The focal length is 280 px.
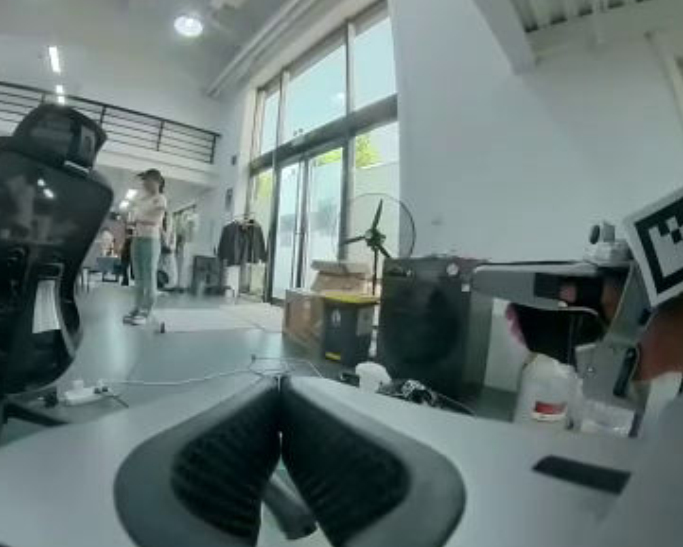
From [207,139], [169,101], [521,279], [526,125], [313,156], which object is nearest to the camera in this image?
[521,279]

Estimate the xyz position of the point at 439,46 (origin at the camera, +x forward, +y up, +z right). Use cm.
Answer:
(250.1, 232.3, 115.2)

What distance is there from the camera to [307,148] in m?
4.405

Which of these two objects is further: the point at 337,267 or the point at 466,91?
the point at 337,267

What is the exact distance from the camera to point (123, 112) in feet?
14.054

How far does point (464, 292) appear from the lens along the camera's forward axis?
169.4cm

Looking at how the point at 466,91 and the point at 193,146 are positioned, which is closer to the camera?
the point at 466,91

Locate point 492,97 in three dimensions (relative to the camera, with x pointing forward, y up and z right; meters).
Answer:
(2.240, 1.511, 1.425)

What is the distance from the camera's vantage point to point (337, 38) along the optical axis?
13.131 feet

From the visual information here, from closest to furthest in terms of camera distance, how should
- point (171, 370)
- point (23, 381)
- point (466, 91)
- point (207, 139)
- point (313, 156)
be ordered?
point (23, 381)
point (171, 370)
point (466, 91)
point (313, 156)
point (207, 139)

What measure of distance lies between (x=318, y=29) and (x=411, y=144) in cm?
327.1

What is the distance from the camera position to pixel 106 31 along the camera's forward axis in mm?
3353

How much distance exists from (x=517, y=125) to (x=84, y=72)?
7.334 metres

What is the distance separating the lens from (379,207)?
279.2 centimetres

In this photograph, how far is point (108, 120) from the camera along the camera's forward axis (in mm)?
4078

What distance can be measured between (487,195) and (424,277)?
111.8 cm

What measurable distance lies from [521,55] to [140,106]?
21.698 feet

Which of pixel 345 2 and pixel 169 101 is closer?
pixel 345 2

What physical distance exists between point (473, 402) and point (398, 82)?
10.372 feet

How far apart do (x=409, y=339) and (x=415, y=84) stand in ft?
8.567

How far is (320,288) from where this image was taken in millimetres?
3326

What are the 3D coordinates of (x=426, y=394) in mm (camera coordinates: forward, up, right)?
(1552, -659, 476)

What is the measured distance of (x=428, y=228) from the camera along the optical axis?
2760 millimetres
